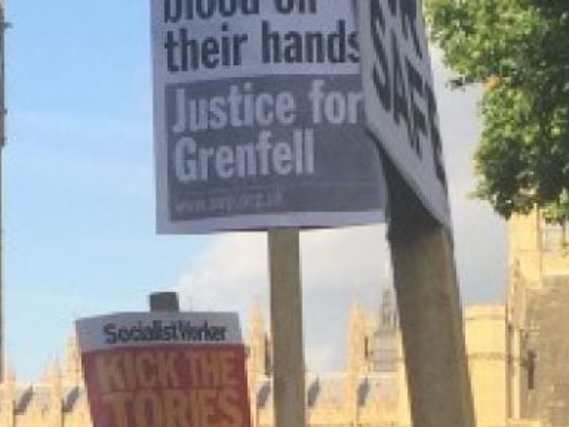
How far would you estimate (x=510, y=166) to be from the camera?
39786 mm

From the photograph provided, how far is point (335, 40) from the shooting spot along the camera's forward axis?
9911mm

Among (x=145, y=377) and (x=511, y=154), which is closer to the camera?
(x=145, y=377)

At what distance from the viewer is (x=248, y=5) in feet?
32.8

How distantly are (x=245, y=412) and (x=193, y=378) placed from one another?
314 millimetres

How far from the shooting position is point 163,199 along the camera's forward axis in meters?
10.1

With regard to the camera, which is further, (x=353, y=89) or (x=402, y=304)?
(x=353, y=89)

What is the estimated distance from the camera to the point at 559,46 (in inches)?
1257

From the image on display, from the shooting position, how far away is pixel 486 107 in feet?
138

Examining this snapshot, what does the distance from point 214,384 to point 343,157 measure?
194 cm

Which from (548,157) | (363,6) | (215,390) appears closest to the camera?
(363,6)

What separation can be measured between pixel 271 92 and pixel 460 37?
36105 millimetres

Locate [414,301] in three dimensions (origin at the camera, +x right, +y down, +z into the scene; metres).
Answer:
(0.33, 0.22, 7.26)

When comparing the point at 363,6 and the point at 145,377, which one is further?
the point at 145,377

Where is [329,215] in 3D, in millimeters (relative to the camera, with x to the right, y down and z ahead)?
(150, 7, 9464)

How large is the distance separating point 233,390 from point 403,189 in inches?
167

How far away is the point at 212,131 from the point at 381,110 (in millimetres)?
3484

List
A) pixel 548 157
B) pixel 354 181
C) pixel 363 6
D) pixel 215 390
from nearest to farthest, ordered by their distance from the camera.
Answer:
pixel 363 6 < pixel 354 181 < pixel 215 390 < pixel 548 157

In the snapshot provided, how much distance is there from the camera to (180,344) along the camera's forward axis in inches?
448

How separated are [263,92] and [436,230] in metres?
2.62

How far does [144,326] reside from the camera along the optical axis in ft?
37.2

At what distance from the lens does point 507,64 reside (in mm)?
41239

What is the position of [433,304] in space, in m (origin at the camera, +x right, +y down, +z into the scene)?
(0.38, 0.23, 7.22)
